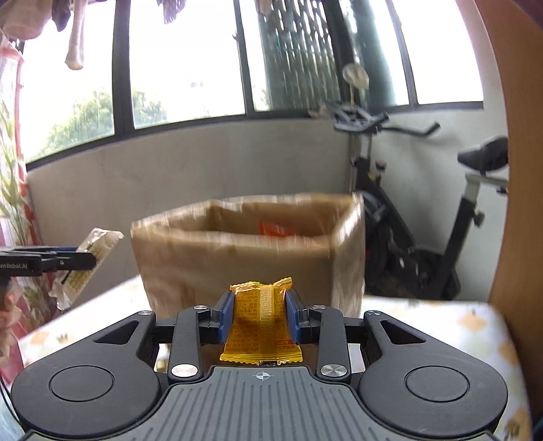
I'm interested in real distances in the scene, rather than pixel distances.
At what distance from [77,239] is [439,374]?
147.8 centimetres

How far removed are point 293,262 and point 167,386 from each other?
171 millimetres

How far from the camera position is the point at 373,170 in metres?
1.099

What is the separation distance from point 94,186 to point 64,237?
34.2cm

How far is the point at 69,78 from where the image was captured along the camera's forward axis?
3.148 ft

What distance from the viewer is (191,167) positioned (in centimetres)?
122.2

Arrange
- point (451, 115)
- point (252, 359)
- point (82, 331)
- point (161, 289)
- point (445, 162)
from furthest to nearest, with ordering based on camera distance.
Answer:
1. point (445, 162)
2. point (451, 115)
3. point (82, 331)
4. point (161, 289)
5. point (252, 359)

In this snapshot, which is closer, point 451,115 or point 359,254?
point 359,254

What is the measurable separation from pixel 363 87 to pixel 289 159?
712 millimetres

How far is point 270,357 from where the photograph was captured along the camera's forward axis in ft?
0.390

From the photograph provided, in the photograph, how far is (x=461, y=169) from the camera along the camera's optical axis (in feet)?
2.738

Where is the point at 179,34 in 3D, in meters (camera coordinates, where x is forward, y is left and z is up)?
(1.128, 0.500, 1.248)

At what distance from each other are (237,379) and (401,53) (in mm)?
1685

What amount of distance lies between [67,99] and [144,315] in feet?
5.437

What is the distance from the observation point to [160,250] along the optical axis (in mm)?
299

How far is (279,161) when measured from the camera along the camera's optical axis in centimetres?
137.5

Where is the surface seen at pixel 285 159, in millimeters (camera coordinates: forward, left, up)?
(1382, -139, 439)

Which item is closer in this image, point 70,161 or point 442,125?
point 442,125

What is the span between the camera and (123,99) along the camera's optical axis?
1136 mm

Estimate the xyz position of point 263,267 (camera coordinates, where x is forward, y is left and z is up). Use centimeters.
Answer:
(23.2, -0.2, -2.7)

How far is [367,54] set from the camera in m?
1.296

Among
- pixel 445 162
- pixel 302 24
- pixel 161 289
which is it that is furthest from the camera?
pixel 302 24

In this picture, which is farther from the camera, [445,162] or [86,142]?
[86,142]
